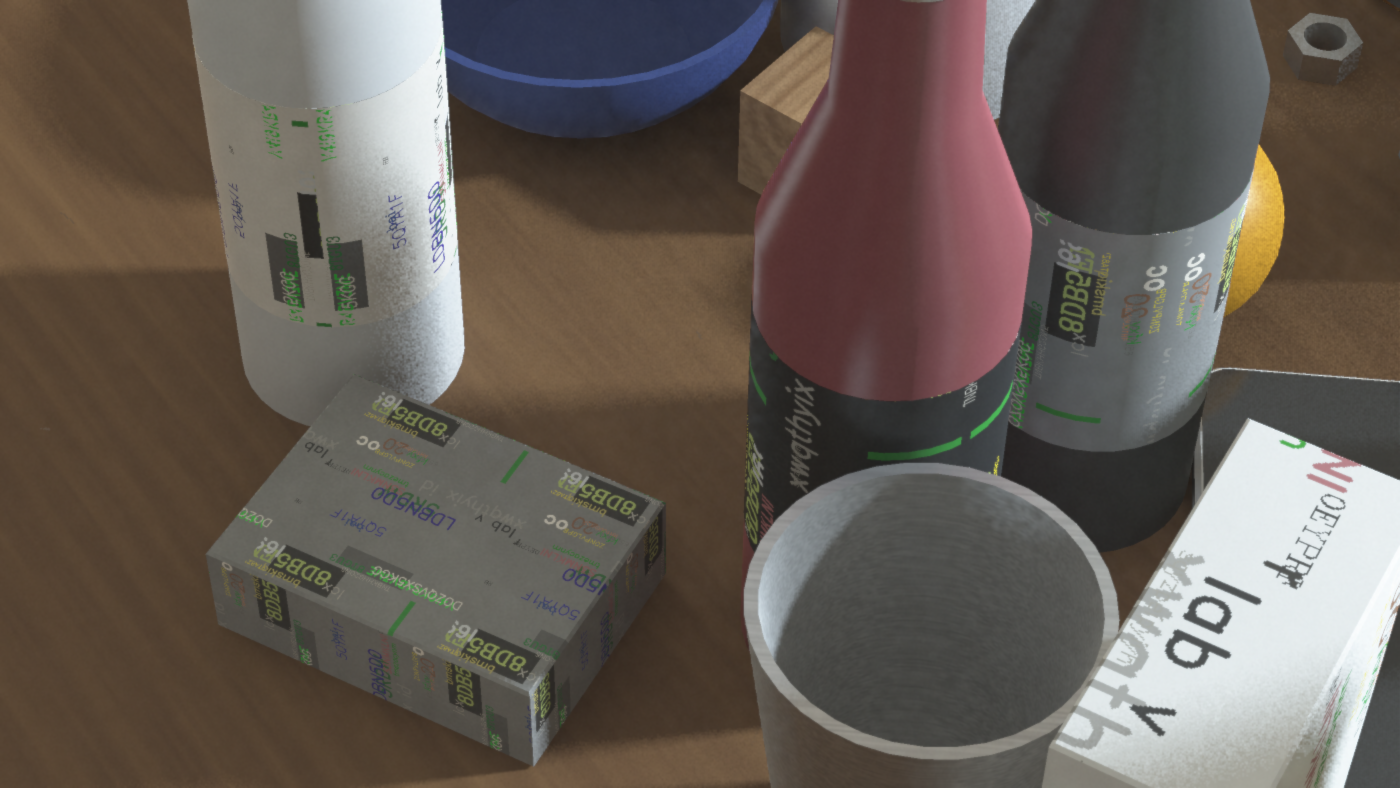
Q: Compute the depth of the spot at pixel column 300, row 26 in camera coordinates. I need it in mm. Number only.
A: 677
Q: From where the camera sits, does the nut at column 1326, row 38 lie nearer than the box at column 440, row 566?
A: no
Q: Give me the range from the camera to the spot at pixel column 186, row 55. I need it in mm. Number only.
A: 879
